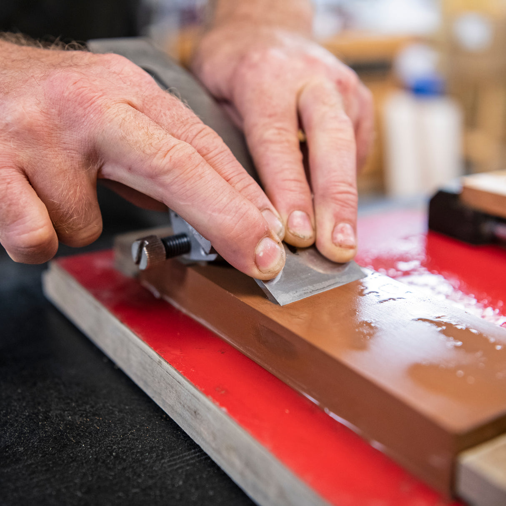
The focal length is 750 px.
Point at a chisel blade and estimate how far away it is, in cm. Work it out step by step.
Location: (307, 276)
Opposite edges: (260, 286), (357, 265)
Apparent span = √((357 - 260)² + (286 - 265)²) = 99 px
Physical span ≈ 4.0 cm
Distance = focal length · physical span / apparent span = 750 · 4.0 / 99 = 30.3 cm
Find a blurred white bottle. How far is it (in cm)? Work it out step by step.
Location: (421, 130)
Opposite edges: (418, 45), (421, 194)
Apparent span = √((421 - 418)² + (194 - 45)²) = 149 px
Physical span ≈ 21.8 cm
Distance = focal length · physical span / apparent span = 750 · 21.8 / 149 = 109.7 cm
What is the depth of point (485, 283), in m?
0.347
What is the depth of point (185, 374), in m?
0.283
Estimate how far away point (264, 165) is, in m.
0.343
